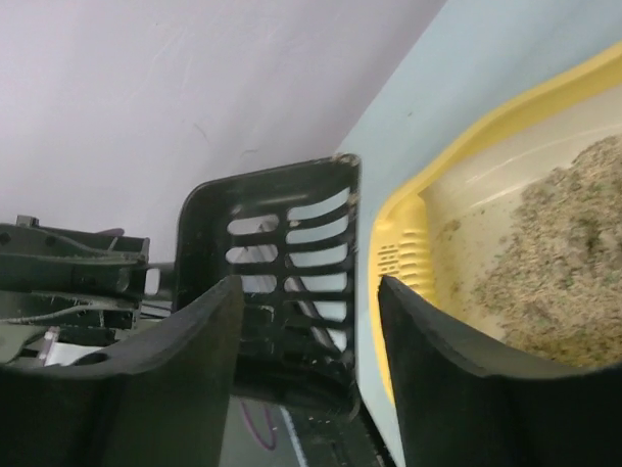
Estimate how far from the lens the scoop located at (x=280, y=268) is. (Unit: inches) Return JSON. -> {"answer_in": 7.2}
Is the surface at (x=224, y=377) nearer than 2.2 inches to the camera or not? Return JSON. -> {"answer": false}
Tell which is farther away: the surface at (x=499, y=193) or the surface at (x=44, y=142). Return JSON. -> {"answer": "surface at (x=44, y=142)"}
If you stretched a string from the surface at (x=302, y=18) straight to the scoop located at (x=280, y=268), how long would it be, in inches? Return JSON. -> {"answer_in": 23.5}
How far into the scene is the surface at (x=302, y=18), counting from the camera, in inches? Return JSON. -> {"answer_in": 25.7}
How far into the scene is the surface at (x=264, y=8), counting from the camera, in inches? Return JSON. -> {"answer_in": 24.6}
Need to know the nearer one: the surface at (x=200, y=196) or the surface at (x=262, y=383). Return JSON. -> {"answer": "surface at (x=262, y=383)"}
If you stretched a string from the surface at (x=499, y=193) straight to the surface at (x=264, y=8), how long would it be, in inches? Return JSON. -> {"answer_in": 17.8}
